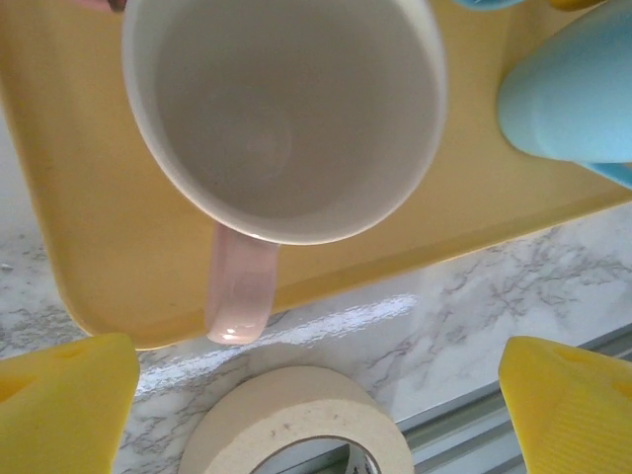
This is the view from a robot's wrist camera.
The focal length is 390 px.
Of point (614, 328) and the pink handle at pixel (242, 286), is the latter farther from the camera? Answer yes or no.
No.
